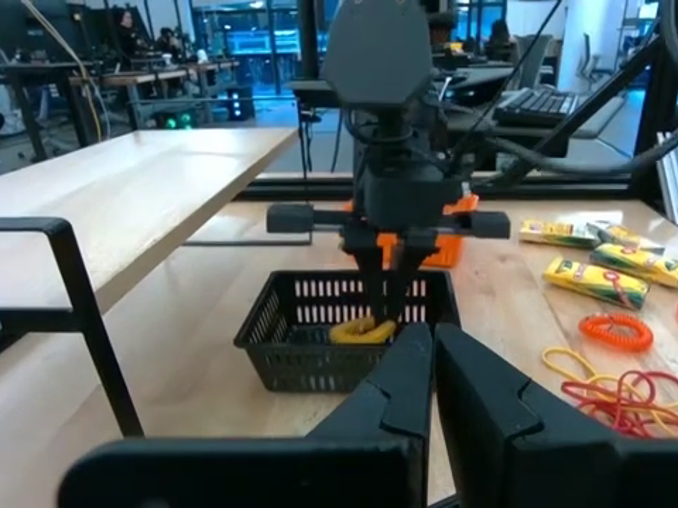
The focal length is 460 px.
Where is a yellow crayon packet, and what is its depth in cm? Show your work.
Position in the image: (582, 277)
Opposite edges: (548, 267), (645, 296)
Size in the image = sqrt((645 - 548)**2 + (296 - 267)**2) = 101 px
Actual size ~ 9.6 cm
Depth = focal length * actual size / size in the image = 460 * 9.6 / 101 = 43.7 cm
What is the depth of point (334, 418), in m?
0.063
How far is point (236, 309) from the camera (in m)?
0.459
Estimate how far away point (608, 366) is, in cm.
36.8
